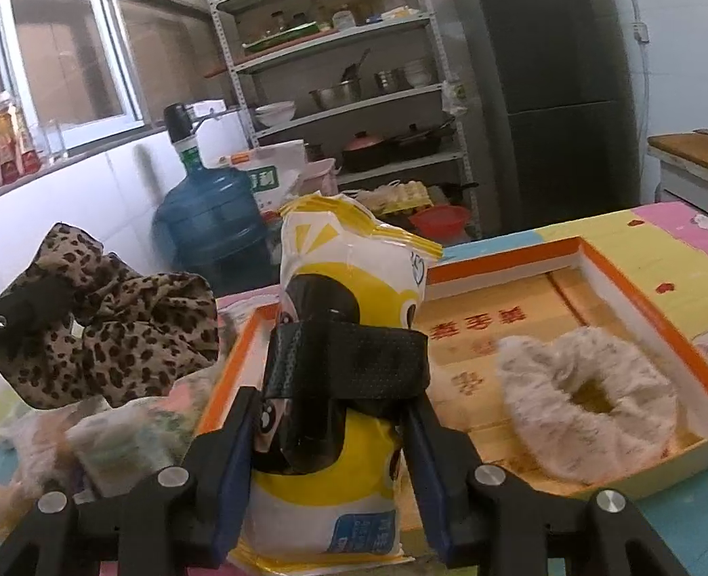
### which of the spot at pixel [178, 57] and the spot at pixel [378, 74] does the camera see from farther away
The spot at pixel [378, 74].

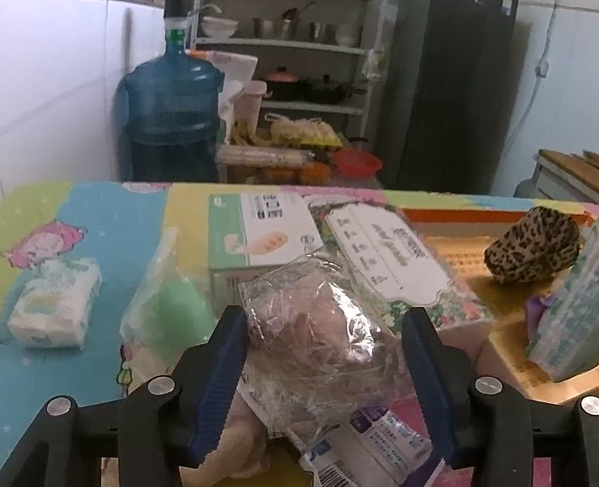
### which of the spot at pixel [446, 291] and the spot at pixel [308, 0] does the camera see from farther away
The spot at pixel [308, 0].

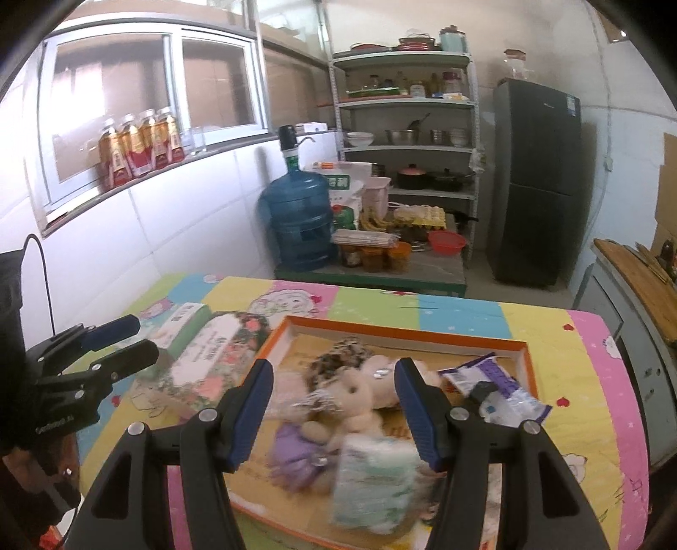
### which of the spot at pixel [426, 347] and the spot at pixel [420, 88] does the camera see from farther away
The spot at pixel [420, 88].

